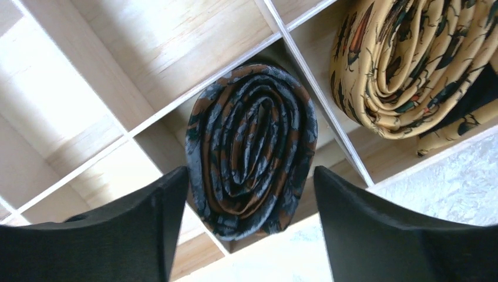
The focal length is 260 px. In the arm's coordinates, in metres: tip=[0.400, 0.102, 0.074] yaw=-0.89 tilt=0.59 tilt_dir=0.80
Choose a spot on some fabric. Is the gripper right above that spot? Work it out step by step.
Fabric: pixel (253, 128)
Spot straight below the gripper: (251, 170)
Gap right in the picture: about 0.000 m
Gap up in the picture: about 0.024 m
Picture right, in the arm's axes = (cos(yaw), sin(yaw)) = (cos(-0.89), sin(-0.89)) = (0.629, -0.777)
Picture up, in the arm's axes = (-sin(yaw), cos(yaw)) = (0.777, 0.629)
Move = gap right * picture right + gap up * picture up = 0.000 * (0.629, -0.777) + 0.024 * (0.777, 0.629) = (0.019, 0.015) m
New position = tip + move = (0.400, 0.102) + (0.019, 0.015) = (0.419, 0.117) m
Distance to move = sqrt(0.019^2 + 0.015^2) = 0.024 m
Lined up (within 0.02 m)? 0.024 >= 0.02, so no
